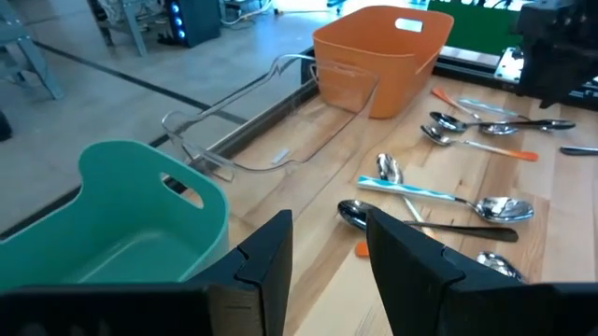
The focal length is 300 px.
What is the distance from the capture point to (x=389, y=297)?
0.282 ft

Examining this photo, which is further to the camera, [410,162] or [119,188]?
[410,162]

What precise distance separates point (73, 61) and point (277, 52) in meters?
1.962

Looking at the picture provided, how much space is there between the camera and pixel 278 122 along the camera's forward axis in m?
0.519

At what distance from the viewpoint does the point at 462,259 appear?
69 mm

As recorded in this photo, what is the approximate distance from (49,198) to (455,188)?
1870 millimetres

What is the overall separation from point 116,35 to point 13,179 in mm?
2400

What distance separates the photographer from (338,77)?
0.497m

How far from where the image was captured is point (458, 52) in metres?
0.736

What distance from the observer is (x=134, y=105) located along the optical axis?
7.251 feet

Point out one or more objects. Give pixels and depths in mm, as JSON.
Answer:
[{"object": "teal spoon", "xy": [439, 195], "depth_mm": 375}]

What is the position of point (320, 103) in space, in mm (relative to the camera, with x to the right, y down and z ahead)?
(34, -128, 567)

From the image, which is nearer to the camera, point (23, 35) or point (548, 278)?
point (548, 278)

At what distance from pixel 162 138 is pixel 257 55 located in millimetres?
1413

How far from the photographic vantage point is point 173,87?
2418 millimetres

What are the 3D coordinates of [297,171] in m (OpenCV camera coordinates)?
(-0.006, 0.000, 0.425)

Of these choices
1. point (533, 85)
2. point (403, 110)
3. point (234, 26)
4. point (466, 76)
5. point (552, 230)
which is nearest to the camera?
point (552, 230)

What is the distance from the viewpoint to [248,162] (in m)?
0.441
